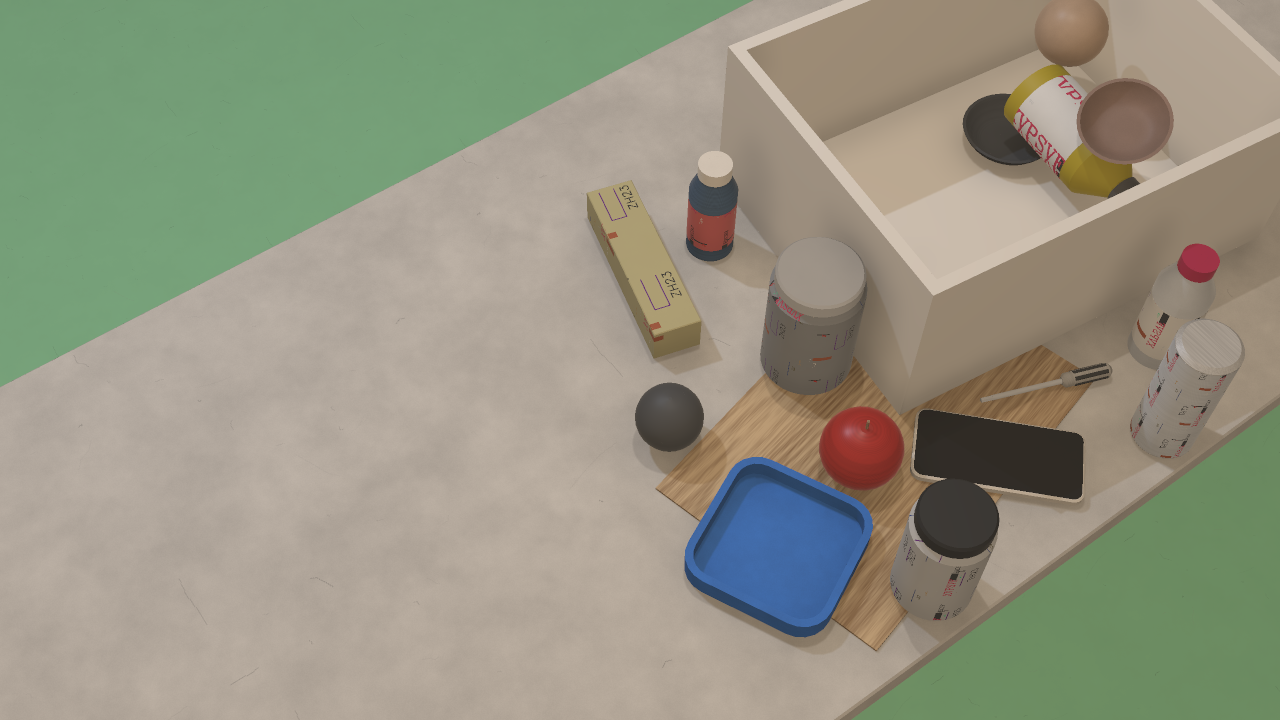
### depth of point (x=1020, y=177)
143 centimeters

### Camera-to-tray at (x=778, y=546) range?
121 centimeters

### Distance of the ball at (x=669, y=417) from the lens?
122 centimeters

### Give me the direct distance from the tray at (x=778, y=546) to the can at (x=1187, y=387).
34 centimeters

### Which has the lower depth value, point (x=1257, y=60) or the jar at (x=944, y=549)?
the jar at (x=944, y=549)

